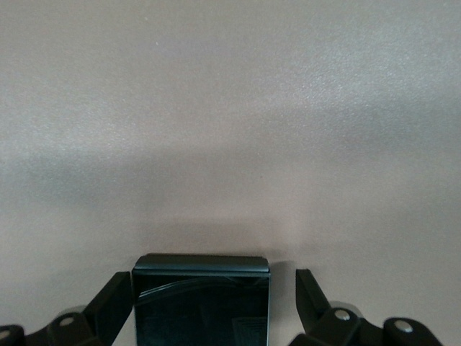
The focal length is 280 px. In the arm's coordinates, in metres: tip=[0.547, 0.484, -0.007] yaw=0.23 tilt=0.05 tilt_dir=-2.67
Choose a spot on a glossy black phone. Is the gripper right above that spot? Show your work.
Glossy black phone: pixel (202, 303)
Spot straight below the gripper: (213, 275)
Offset right in the image ≈ -0.004 m
Offset up in the image ≈ -0.003 m
Image right, in the arm's axes = (cos(yaw), sin(yaw)) = (cos(0.23), sin(0.23)) = (0.974, 0.228)
Image up, in the arm's axes = (-sin(yaw), cos(yaw)) = (-0.228, 0.974)
Move = offset right * image right + offset up * image up = -0.004 * (0.974, 0.228) + (-0.003) * (-0.228, 0.974) = (-0.003, -0.004) m
New position = tip + move = (0.547, 0.484) + (-0.003, -0.004) = (0.544, 0.480) m
Distance to move = sqrt((-0.003)^2 + (-0.004)^2) = 0.005 m
Lined up (within 0.02 m)? 0.005 < 0.02, so yes
